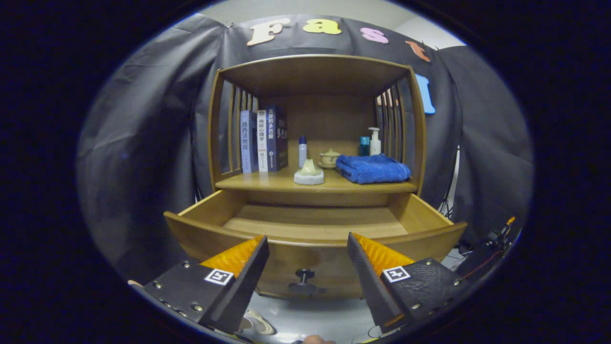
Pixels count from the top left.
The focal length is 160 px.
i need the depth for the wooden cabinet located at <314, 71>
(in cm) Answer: The camera is 38.6 cm from the wooden cabinet located at <314, 71>.
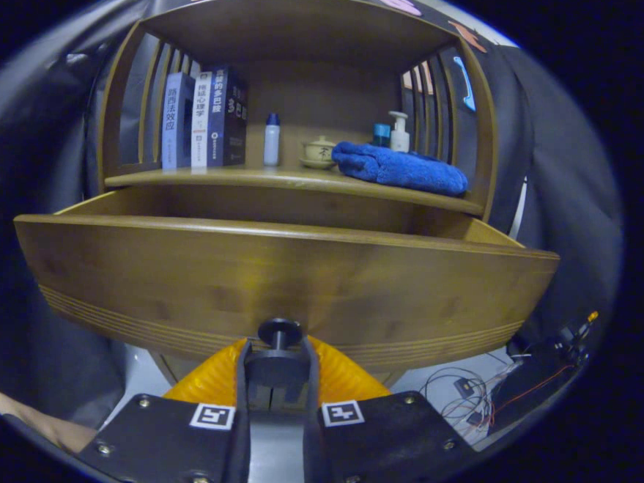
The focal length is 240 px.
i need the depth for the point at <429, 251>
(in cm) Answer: The camera is 14.5 cm from the point at <429, 251>.
